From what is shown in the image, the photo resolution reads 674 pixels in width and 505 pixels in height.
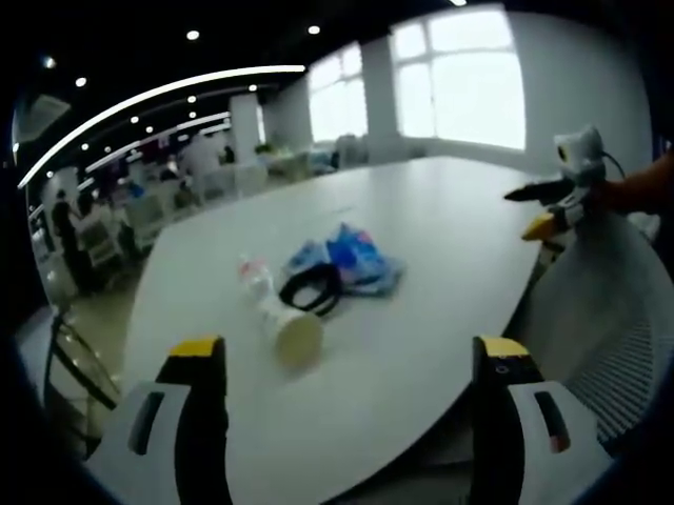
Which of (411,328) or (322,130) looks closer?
(411,328)

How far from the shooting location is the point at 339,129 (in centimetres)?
385.0

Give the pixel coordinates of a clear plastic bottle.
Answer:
(253, 277)

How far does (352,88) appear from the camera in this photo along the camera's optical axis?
317.8cm

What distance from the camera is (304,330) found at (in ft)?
0.798

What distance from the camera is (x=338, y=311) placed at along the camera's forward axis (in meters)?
0.331

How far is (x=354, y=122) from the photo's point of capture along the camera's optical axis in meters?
3.497

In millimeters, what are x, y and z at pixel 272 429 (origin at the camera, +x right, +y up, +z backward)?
(-78, -194, -167)

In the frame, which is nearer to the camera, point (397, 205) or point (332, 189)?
point (397, 205)

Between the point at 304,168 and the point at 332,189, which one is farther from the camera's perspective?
the point at 304,168

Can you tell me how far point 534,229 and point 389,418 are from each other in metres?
0.259

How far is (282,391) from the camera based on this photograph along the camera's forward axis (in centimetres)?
21.3

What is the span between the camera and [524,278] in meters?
0.328

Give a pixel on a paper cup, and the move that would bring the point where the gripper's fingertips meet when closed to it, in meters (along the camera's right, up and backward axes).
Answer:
[294,334], offset (-0.055, -0.047, -0.108)

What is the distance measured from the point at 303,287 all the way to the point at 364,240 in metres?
0.157

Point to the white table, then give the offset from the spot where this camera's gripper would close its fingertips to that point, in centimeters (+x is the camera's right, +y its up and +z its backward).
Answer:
(442, 242), offset (22.6, 6.0, -36.0)

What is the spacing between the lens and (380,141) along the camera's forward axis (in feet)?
5.437

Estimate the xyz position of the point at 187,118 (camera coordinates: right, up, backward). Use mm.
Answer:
(-4213, 3416, -4110)

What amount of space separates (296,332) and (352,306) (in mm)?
123

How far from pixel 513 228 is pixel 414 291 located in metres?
0.418
